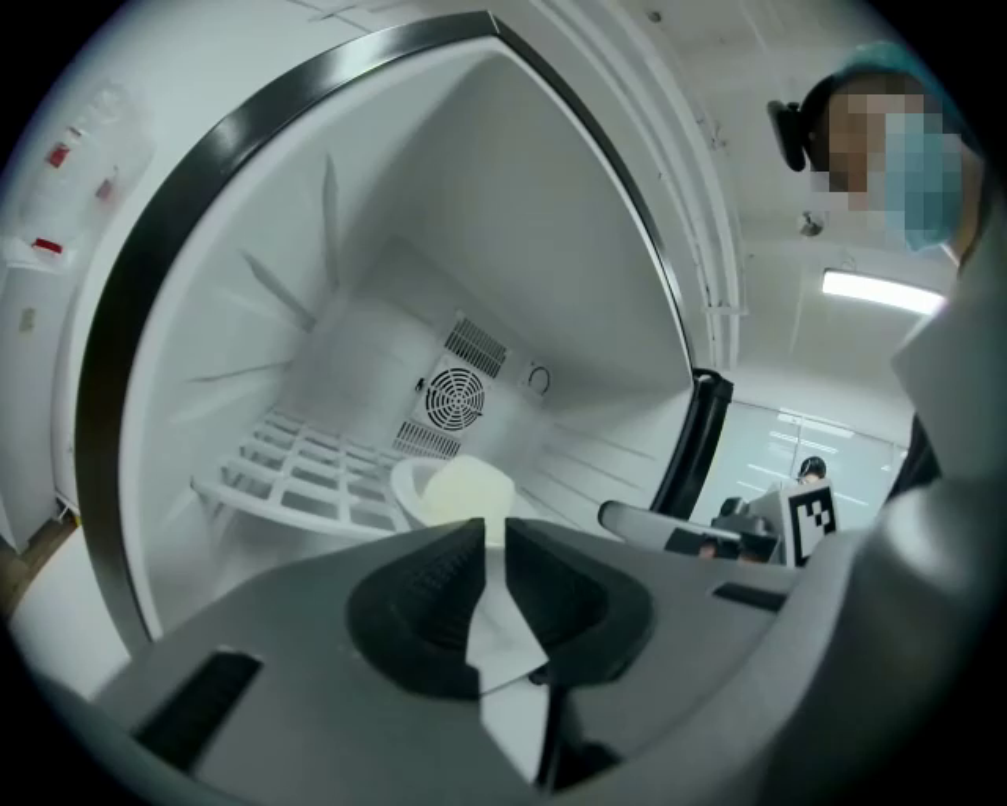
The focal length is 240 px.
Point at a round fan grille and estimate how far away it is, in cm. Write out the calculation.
Position in the image: (457, 392)
Edges: (455, 369), (455, 430)
Span in pixels = 430 - 369 = 61 px
Real span ≈ 7.9 cm
Depth = focal length × real span / span in pixels = 240 × 7.9 / 61 = 31.1 cm
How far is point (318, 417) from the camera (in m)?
0.21
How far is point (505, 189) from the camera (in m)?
0.13
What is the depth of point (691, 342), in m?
0.22
